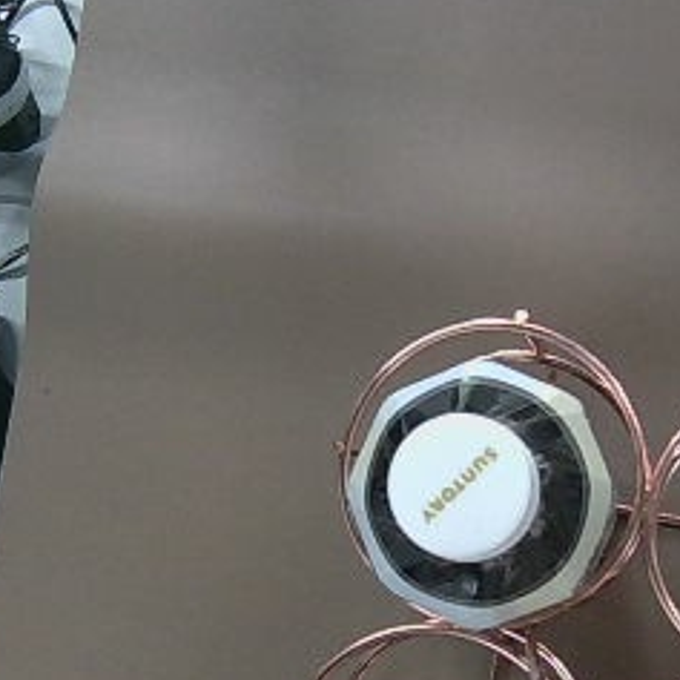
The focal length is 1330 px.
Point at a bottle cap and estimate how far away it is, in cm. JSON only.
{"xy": [460, 474], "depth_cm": 26.7}
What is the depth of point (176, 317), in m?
0.508
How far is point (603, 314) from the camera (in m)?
0.480
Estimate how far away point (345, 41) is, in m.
0.503
